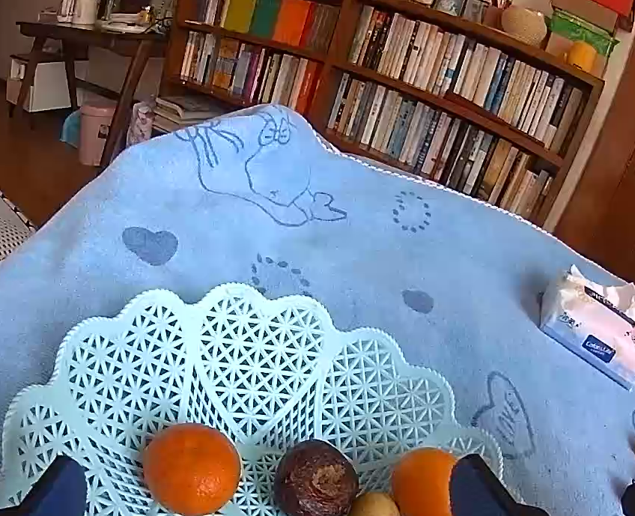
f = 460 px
(1) what is the distance from camera to the surface at (524, 139) minus the distance to the pale lattice basket located at (239, 351)
Solution: Around 975 millimeters
(2) the surface at (108, 87) vs the dark fruit, which is further away
Solution: The surface at (108, 87)
